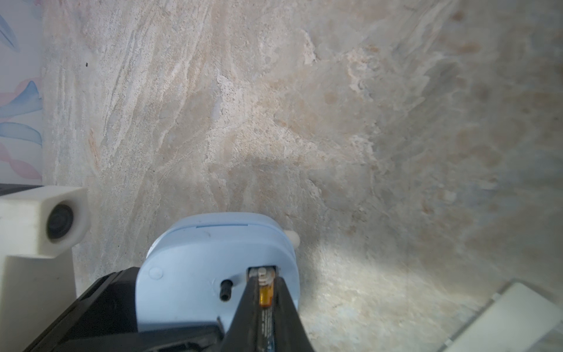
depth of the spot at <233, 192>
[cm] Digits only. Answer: 17.4
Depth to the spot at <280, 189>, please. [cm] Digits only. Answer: 15.4
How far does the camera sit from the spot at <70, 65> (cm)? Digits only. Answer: 31.3
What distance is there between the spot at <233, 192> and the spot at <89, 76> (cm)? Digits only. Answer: 29.2
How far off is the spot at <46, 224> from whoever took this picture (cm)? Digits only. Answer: 9.8
